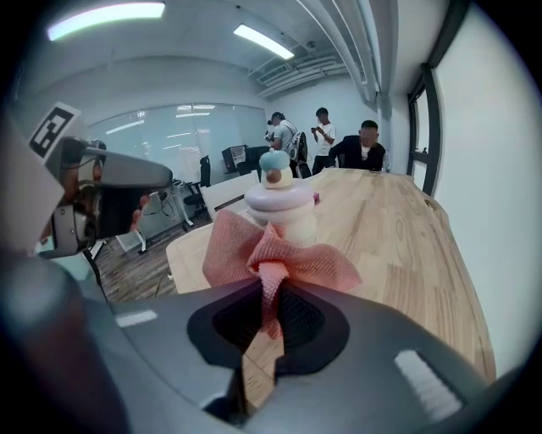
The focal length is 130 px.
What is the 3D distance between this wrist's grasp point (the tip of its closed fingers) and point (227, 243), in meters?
0.04

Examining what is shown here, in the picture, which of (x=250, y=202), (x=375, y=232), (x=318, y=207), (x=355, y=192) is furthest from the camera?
(x=355, y=192)

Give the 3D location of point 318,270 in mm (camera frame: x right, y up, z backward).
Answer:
(45, -55, -116)

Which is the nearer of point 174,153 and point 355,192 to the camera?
point 355,192

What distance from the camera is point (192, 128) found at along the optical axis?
214.8 centimetres

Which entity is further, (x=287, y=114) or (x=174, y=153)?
(x=287, y=114)

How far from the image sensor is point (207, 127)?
236.0 centimetres

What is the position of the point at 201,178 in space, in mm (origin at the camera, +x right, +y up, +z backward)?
(-1441, 729, -2325)

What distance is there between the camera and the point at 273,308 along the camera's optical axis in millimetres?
92

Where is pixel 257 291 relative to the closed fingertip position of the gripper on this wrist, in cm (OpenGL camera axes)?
(-0.4, -0.5, 1.9)

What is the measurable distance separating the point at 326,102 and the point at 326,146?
148.3 centimetres

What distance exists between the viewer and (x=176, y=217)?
2114mm

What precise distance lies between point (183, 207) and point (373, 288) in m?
2.75

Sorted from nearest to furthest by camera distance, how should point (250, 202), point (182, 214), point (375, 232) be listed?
point (250, 202)
point (375, 232)
point (182, 214)

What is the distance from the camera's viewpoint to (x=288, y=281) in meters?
0.09

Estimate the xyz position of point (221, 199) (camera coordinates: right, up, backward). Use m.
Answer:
(-0.254, 0.074, -0.606)

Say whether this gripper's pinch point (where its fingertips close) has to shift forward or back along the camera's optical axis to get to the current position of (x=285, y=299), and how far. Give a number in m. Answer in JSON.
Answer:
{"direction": "back", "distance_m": 0.021}

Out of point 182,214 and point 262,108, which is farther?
point 262,108

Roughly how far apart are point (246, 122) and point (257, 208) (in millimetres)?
3955

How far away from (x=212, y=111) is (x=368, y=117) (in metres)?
3.50

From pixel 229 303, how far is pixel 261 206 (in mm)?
75

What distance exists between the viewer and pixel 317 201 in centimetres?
47.9

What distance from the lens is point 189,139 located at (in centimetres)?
217.1

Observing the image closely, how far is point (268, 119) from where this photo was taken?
11.421ft

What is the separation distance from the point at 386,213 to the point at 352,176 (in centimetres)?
54.2

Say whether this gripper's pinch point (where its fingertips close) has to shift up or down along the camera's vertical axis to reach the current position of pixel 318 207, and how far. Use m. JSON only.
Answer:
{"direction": "up", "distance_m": 0.079}

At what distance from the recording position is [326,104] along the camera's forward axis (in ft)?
7.77
